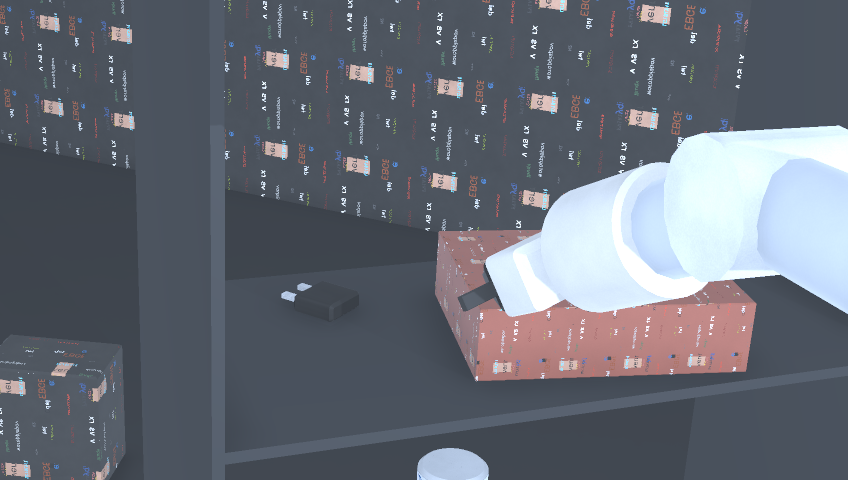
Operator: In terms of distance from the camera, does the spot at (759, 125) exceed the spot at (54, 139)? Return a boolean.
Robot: False
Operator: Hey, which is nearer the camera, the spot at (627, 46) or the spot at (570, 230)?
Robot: spot at (570, 230)
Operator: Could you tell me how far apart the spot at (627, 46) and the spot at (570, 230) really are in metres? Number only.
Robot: 2.93
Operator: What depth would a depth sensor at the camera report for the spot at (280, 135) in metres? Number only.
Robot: 4.05
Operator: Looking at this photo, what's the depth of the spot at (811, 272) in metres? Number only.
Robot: 0.51
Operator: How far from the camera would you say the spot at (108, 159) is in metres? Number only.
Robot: 4.36
